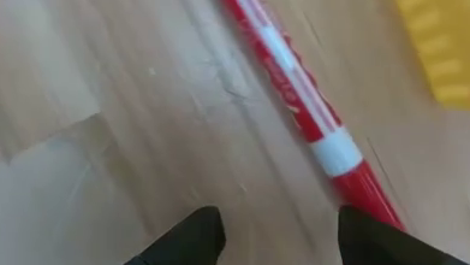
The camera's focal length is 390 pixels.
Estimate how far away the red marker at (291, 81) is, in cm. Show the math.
Real size ≈ 1.0 cm
Opposite edges: (277, 91), (308, 71)
Size in pixels = √((308 − 277)² + (91 − 71)²) = 37 px
Distance from the camera = focal length × real size ÷ size in pixels = 390 × 1.0 ÷ 37 = 10.5 cm
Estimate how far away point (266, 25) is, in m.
0.10
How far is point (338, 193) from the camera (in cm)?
11.2
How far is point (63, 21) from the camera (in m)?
0.10
